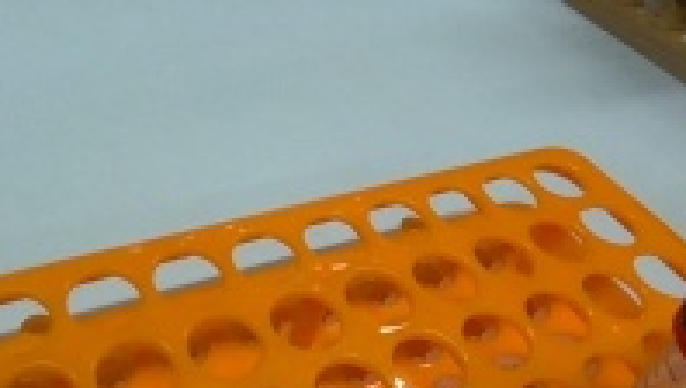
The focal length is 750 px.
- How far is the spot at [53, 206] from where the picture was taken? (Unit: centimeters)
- About 26.8 centimeters.
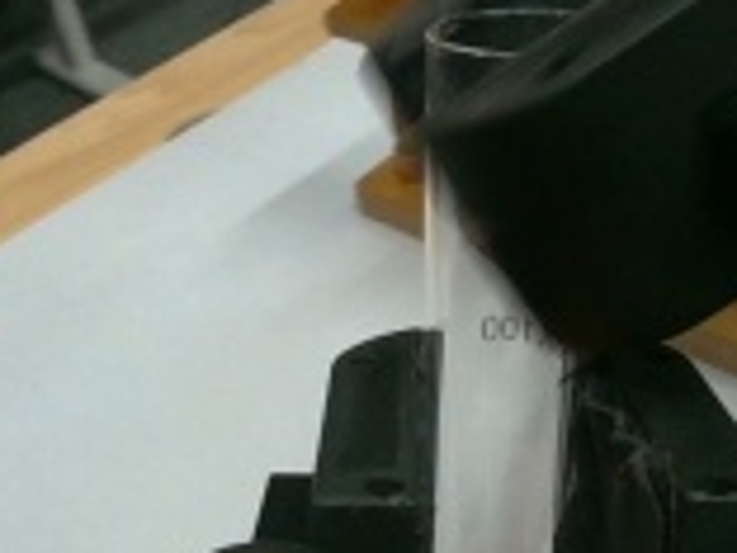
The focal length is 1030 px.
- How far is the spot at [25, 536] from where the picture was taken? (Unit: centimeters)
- About 31.1 centimeters.
